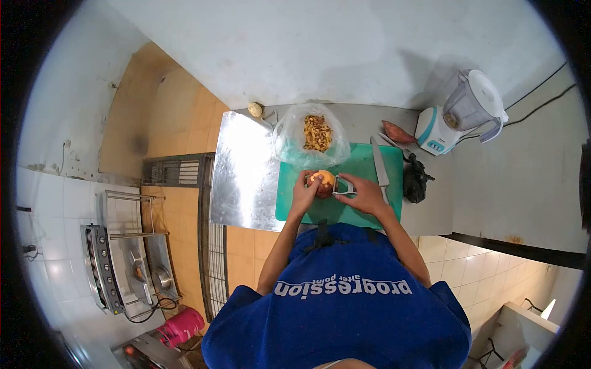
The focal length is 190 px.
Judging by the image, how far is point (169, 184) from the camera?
1.829m

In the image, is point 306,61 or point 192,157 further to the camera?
point 192,157

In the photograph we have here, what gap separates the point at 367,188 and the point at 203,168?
162.0 centimetres

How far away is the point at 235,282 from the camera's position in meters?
1.437

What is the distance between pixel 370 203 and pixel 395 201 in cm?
18.0

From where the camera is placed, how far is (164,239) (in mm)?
1553

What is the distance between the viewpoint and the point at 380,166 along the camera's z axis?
63.2 centimetres

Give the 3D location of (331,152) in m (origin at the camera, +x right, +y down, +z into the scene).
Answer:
(0.091, -0.122, 0.651)

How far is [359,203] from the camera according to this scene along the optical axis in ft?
1.688

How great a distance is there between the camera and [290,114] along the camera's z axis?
1.939 ft

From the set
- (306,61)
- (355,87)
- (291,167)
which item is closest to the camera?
(306,61)

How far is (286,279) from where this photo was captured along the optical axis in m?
0.287

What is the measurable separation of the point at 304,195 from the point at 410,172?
1.248ft

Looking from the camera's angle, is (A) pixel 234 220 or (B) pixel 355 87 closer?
(B) pixel 355 87

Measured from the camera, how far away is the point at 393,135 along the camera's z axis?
0.613 m

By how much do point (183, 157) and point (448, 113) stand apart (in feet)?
7.699

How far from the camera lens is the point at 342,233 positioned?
0.463 meters

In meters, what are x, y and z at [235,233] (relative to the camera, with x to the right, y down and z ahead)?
(-0.605, 0.407, 1.521)

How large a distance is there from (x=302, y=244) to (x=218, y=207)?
427 mm

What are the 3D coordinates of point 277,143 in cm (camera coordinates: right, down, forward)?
(-8.9, -13.9, 59.3)

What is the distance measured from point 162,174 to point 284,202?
6.966ft

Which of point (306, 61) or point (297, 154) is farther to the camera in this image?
point (297, 154)

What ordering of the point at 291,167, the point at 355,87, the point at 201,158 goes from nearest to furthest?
1. the point at 355,87
2. the point at 291,167
3. the point at 201,158
